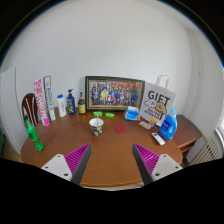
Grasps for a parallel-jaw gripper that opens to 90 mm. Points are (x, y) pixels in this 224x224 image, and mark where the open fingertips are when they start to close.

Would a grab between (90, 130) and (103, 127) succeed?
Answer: Yes

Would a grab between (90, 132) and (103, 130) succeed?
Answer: No

